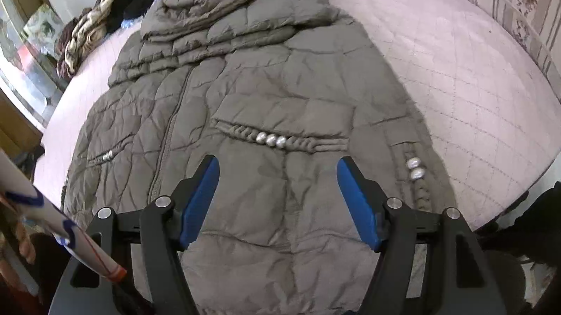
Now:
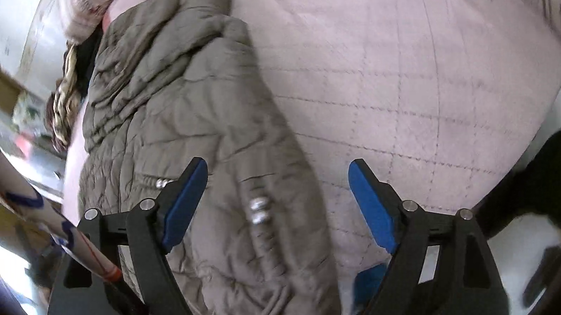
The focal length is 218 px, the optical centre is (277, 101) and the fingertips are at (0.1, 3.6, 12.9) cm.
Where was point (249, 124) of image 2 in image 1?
[394, 103]
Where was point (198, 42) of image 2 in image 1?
[311, 21]
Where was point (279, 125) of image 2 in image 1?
[417, 110]
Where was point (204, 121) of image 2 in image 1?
[334, 89]
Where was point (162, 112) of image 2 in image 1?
[266, 68]
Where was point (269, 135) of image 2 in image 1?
[413, 115]
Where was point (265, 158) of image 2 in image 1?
[414, 130]
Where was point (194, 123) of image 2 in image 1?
[319, 88]
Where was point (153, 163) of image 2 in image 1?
[259, 112]
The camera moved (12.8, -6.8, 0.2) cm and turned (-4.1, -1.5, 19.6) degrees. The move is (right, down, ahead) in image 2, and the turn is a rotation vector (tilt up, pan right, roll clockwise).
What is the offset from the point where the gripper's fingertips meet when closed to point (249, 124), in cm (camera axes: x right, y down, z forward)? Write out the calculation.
Same point in image 1: (394, 103)
Lens distortion: too large to triangulate
Estimated depth: about 17.2 cm
Right of the camera = (x - centre x) * depth / focal length = (249 - 277) * 17.2 / 218 = -2.2 cm
Down from the camera = (y - centre y) * depth / focal length = (124 - 101) * 17.2 / 218 = 1.8 cm
Offset = (right, down, depth) - fingertips = (-2.2, 1.8, 17.2) - (0.1, 3.6, 12.9) = (-2.3, -1.8, 4.3) cm
If I closed now, would that point be between the fingertips? no
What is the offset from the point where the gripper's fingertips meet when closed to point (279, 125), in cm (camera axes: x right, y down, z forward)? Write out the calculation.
Same point in image 1: (417, 110)
Lens distortion: too large to triangulate
Estimated depth: about 16.4 cm
Right of the camera = (x - centre x) * depth / focal length = (279 - 277) * 16.4 / 218 = 0.2 cm
Down from the camera = (y - centre y) * depth / focal length = (125 - 101) * 16.4 / 218 = 1.8 cm
Offset = (right, down, depth) - fingertips = (0.2, 1.8, 16.4) - (0.1, 3.6, 12.9) = (0.1, -1.8, 3.5) cm
If I closed now, would that point be between the fingertips? no
